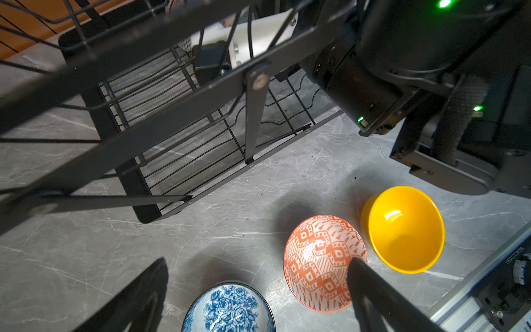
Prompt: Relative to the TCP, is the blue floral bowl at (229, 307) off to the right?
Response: No

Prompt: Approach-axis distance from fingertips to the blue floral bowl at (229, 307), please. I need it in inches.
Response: The blue floral bowl at (229, 307): 3.9 inches.

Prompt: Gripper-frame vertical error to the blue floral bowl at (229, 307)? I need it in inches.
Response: Go 8.7 inches down.

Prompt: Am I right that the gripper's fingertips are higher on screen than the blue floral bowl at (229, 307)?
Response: Yes.

